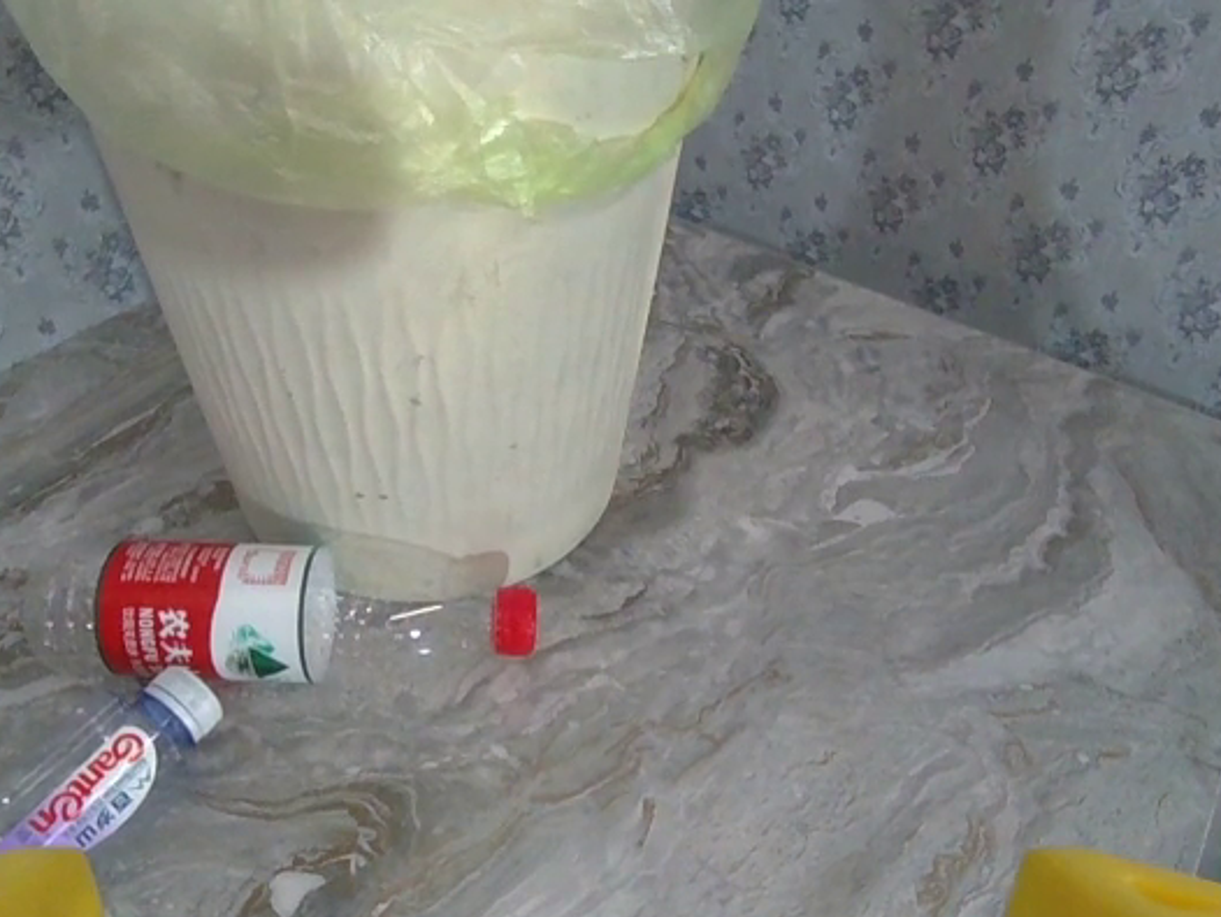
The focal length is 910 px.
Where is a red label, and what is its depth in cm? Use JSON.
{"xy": [159, 586], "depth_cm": 39.0}
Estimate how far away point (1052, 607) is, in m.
0.477
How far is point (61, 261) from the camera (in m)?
0.590
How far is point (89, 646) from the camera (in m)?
0.396
